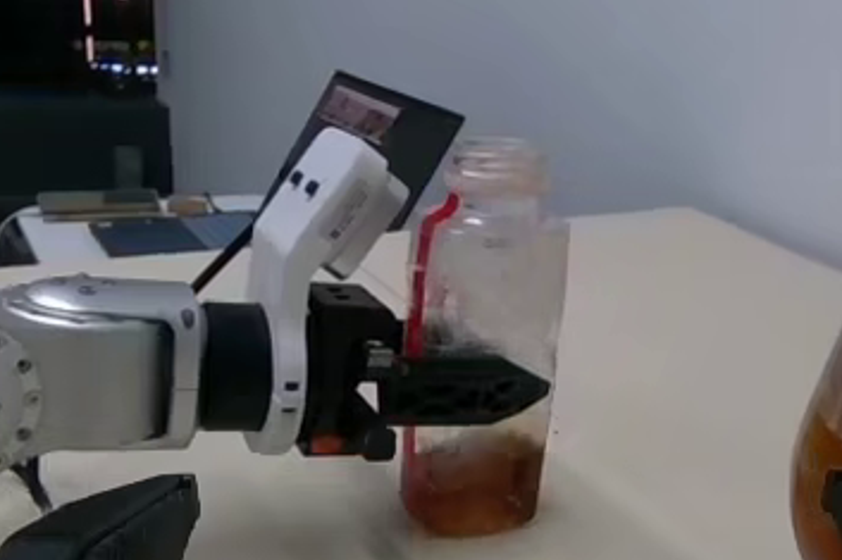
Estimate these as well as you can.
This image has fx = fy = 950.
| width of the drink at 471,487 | 0.06 m |
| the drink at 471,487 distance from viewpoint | 0.38 m |
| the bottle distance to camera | 0.33 m |
